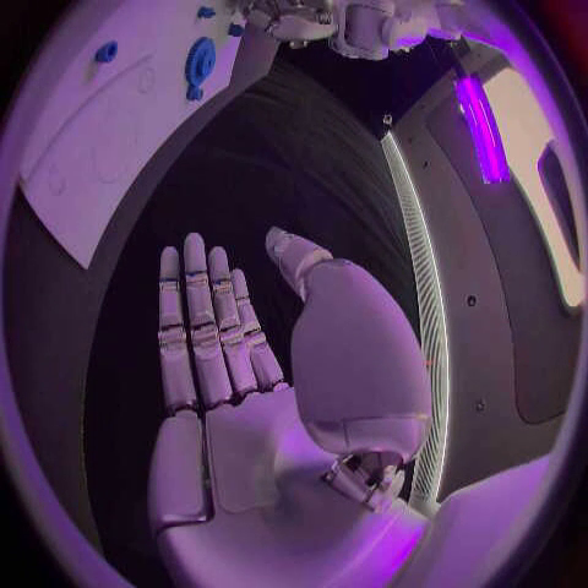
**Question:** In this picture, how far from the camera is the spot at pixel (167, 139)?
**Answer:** 16 cm.

